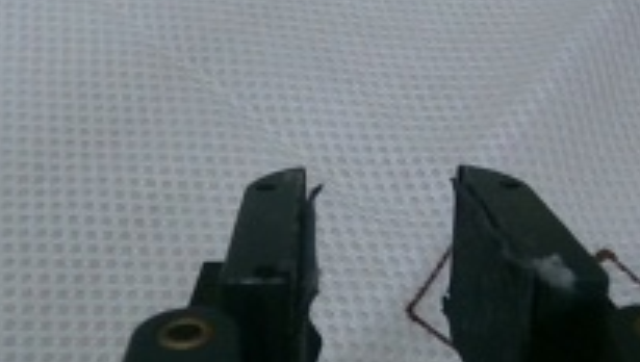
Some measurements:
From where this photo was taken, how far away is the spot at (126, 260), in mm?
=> 176 millimeters
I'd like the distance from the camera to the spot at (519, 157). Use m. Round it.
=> 0.20 meters
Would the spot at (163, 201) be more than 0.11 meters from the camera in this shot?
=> Yes
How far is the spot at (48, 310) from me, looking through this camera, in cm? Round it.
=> 17 centimeters
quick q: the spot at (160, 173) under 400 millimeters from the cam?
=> Yes
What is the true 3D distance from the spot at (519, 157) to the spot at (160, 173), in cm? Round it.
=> 10 centimeters
